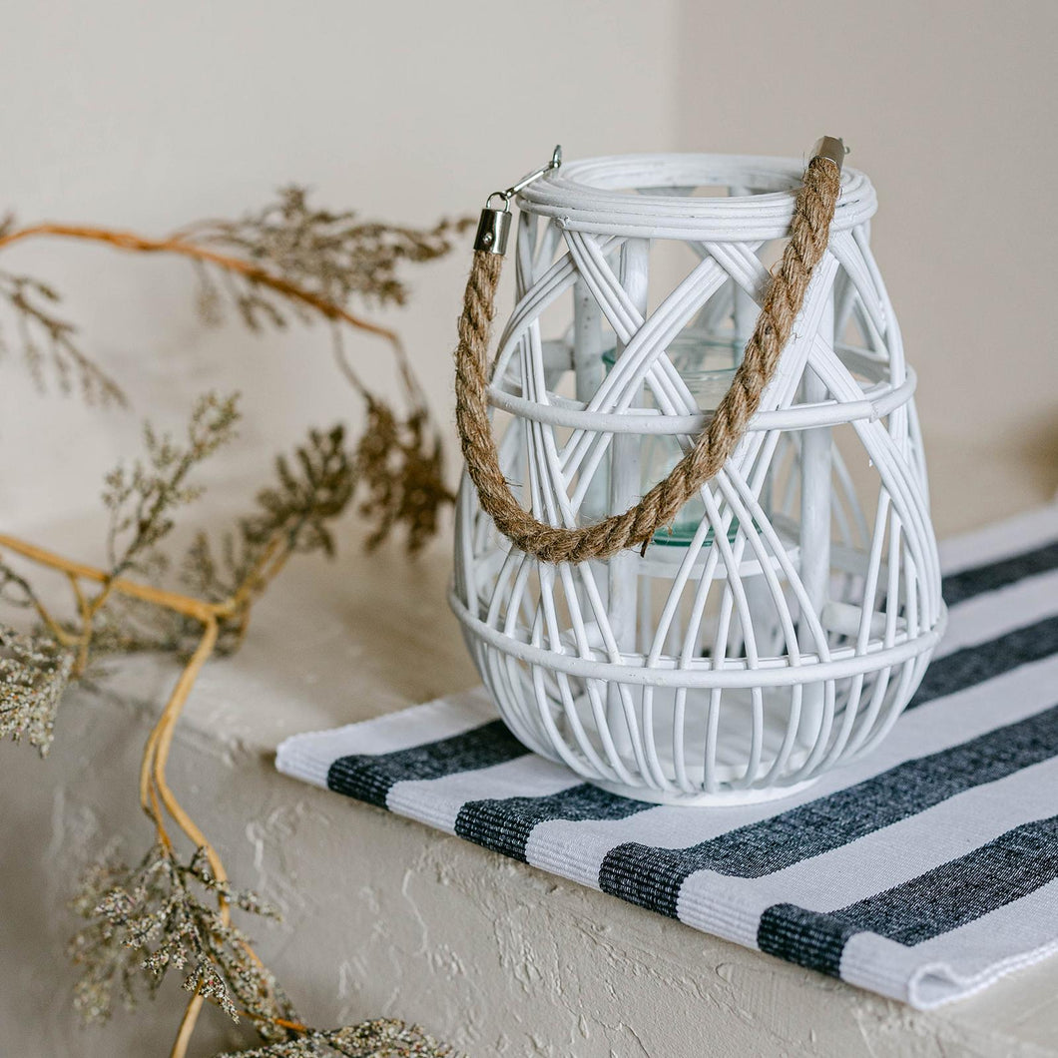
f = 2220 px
The camera sees the metal handle clip near x=503, y=216 at a depth of 88 centimetres.
Seen from the camera, the green glass jar near x=708, y=392 lies at a depth of 93 centimetres.
The camera sees the twisted jute rope near x=706, y=442 at a depth of 81 centimetres.
